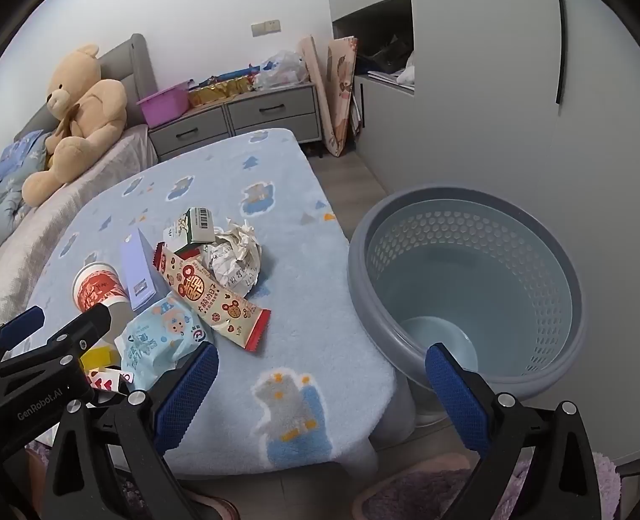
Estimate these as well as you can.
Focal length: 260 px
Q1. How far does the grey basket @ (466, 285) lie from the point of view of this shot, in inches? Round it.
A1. 14 inches

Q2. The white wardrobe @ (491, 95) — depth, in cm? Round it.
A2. 35 centimeters

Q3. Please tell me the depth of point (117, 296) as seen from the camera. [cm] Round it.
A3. 20 centimeters

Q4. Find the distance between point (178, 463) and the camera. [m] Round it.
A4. 0.13 meters

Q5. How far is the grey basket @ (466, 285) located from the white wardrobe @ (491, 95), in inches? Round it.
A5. 15 inches

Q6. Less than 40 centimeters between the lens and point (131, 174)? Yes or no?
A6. no

